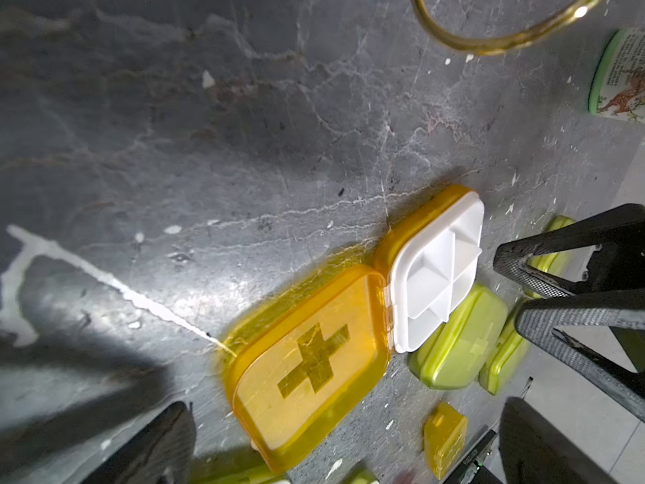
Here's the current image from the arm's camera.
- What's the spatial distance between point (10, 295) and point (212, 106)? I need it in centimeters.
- ~5.3 cm
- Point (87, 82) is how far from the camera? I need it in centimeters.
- ~6.3 cm
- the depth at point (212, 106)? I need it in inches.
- ~3.1 in
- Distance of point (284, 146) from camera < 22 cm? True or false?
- true
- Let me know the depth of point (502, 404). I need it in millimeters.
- ~552 mm
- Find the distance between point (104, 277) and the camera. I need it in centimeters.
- ~7.8 cm
